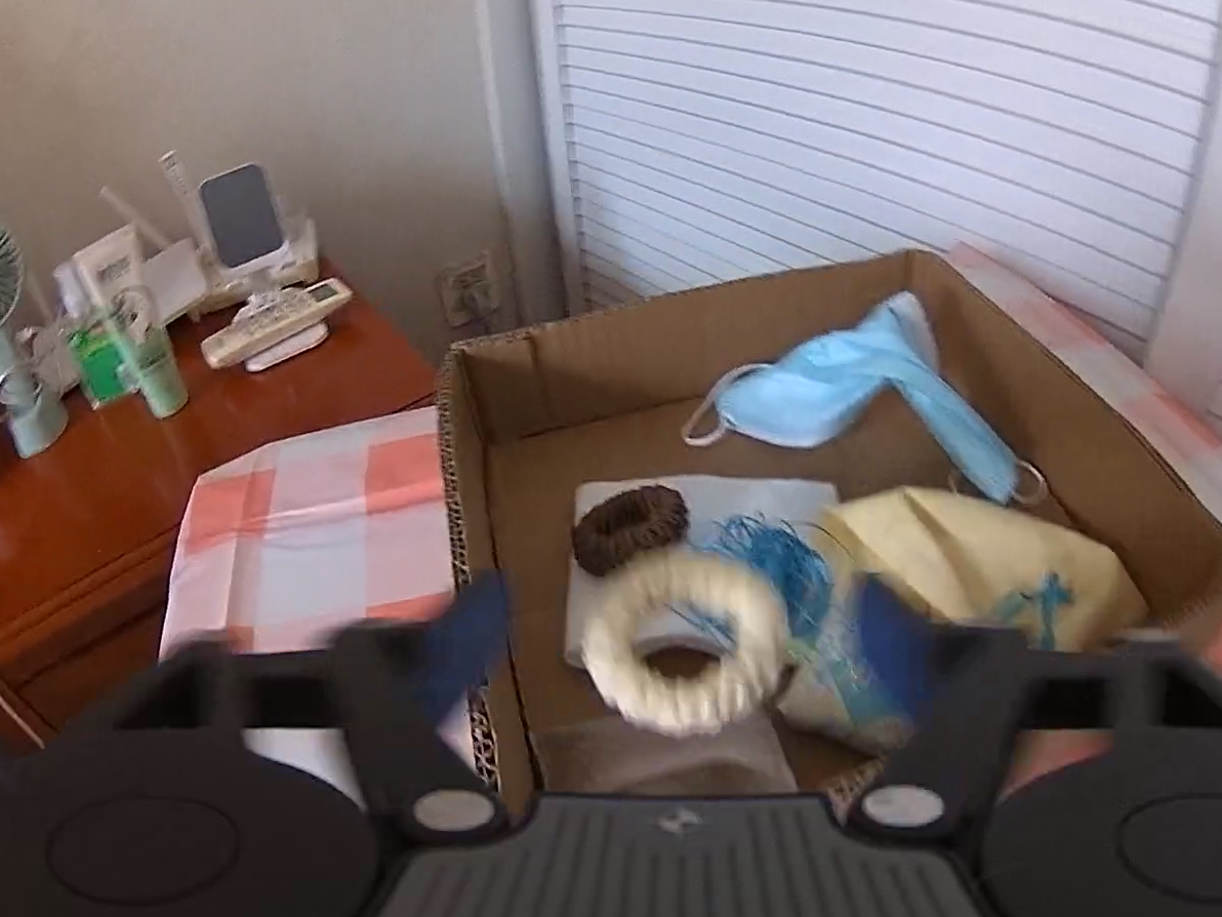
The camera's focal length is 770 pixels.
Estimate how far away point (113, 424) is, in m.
0.514
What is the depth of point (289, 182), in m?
0.768
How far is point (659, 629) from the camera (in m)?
0.257
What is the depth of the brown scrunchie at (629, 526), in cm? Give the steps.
Actual size ≈ 4.7 cm
Edges: (573, 551), (684, 502)
Size in the image = √((684 - 573)² + (551 - 502)²) = 121 px
Distance from the camera = focal length × actual size / size in the image = 770 × 4.7 / 121 = 29.9 cm
